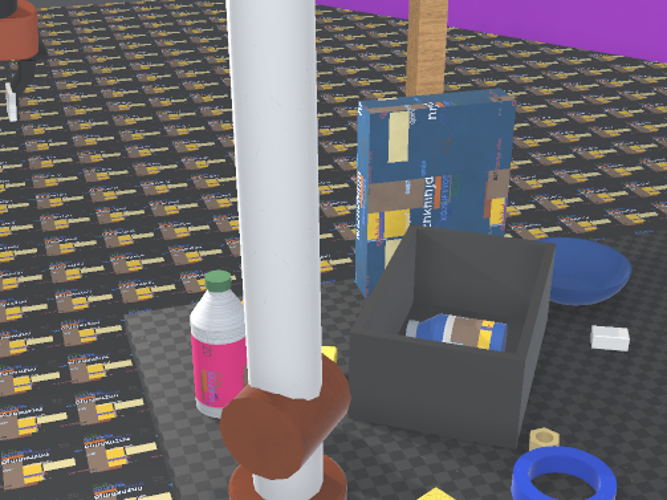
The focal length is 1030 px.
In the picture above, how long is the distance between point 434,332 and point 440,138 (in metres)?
0.27

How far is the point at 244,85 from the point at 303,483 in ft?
1.36

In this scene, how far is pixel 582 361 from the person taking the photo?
4.414 feet

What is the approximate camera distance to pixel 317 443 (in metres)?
1.01

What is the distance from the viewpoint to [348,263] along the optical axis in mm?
2893

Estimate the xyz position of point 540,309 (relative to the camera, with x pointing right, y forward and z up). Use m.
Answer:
(0.251, 1.253, -0.072)

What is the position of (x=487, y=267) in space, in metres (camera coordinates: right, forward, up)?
(0.210, 1.415, -0.024)

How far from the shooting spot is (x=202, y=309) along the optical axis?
118.6 centimetres

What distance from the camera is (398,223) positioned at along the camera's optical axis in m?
1.44

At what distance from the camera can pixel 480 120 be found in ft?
4.62

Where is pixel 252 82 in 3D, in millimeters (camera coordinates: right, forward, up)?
(-66, 850, 137)

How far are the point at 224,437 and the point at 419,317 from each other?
19.12 inches

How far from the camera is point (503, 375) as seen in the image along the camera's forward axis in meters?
1.14

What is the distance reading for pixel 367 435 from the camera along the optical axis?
1203mm

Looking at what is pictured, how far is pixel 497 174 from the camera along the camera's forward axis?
1454 millimetres
